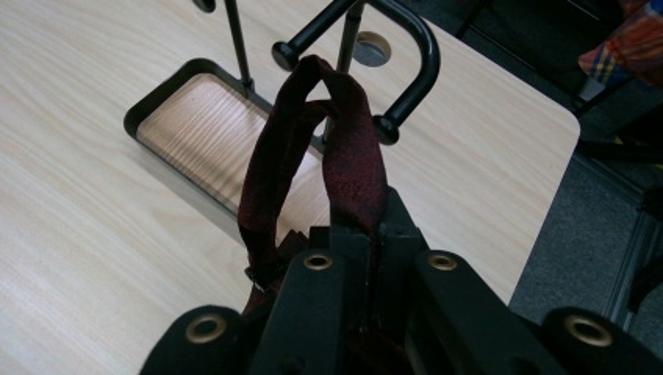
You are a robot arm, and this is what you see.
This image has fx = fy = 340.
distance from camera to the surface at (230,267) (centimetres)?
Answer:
28.6
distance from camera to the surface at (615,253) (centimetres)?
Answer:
108.5
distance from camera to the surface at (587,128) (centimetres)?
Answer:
123.7
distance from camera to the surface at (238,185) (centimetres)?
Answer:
30.3
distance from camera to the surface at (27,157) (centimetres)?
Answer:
29.3
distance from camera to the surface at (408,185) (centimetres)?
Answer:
33.6
